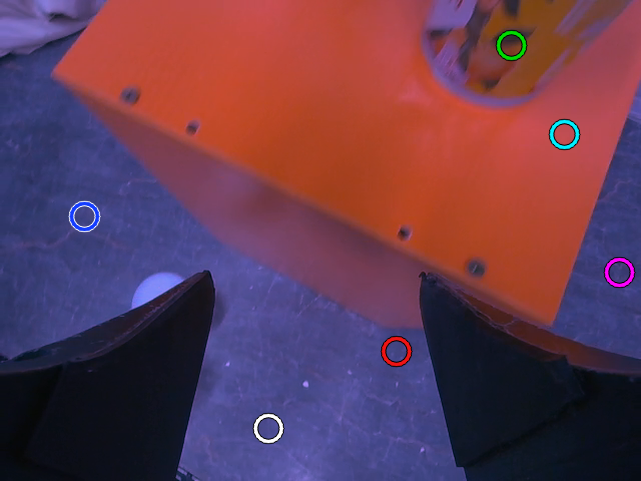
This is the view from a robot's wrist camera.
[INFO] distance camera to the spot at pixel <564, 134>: 6.7 inches
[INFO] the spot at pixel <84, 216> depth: 20.2 inches
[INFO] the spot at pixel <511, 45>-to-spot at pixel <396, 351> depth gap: 13.7 inches
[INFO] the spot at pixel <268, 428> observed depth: 18.2 inches
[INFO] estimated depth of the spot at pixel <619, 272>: 20.4 inches
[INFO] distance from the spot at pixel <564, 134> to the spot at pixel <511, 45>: 2.2 inches
